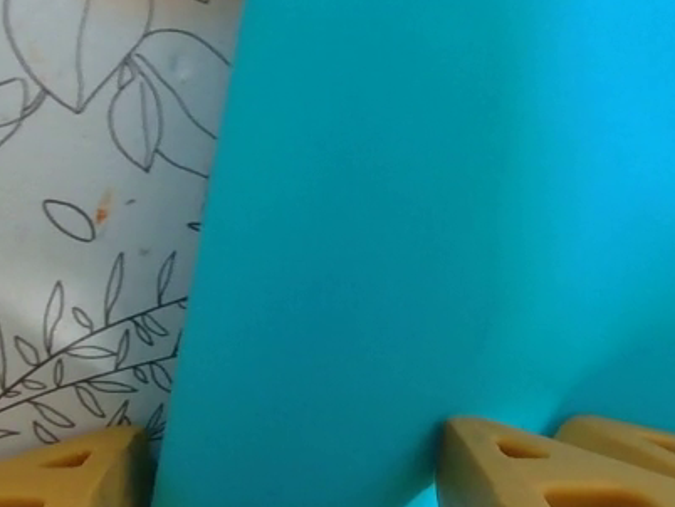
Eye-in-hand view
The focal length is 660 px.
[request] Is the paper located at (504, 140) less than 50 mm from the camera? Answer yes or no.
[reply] No
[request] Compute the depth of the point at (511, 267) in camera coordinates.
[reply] It's 93 mm away.
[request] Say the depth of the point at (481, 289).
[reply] Maybe 92 mm.
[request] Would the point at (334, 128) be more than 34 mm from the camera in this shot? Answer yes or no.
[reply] Yes
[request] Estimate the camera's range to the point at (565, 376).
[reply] It's 107 mm away.
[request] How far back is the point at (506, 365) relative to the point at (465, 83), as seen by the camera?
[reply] That's about 20 mm.
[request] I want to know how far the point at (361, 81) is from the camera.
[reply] It's roughly 75 mm from the lens.
